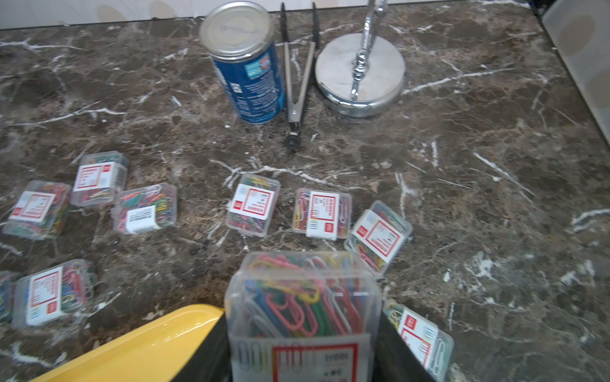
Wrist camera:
Check whether the distance from the camera to the point at (282, 32) is below 33 inches. (Y/N)

Y

Check whether the distance from the camera to the point at (341, 346) is below 5.2 inches. (Y/N)

Y

Check whether the distance from the camera to the point at (230, 184) is below 30 inches. (Y/N)

Y

Check whether the distance from the camera to the point at (418, 256) is below 5 inches. (Y/N)

N

Check whether the distance from the camera to the point at (358, 335) is below 6 inches. (Y/N)

Y

